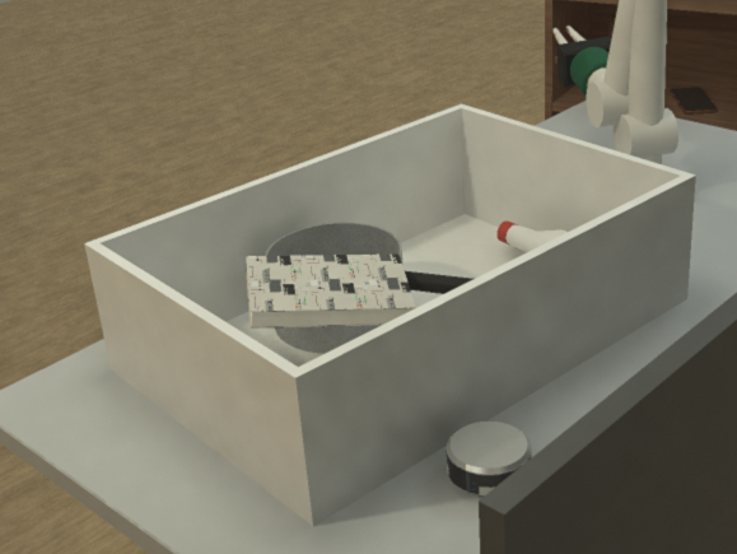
1. Estimate depth: point (185, 228). In metres, please.
About 1.3 m from the camera.
2. distance camera the can at (485, 455)
In metres, please.
1.1 m, roughly.
3. Are the camera and the book at (326, 291) separated by more than 0.9 m? Yes or no?
Yes.
4. Looking at this photo, what's the depth of point (138, 403) in metres?
The camera is 1.3 m from point (138, 403).
5. Which lies at a shorter distance from the camera: point (519, 246) or point (512, 372)?
Point (512, 372), I think.
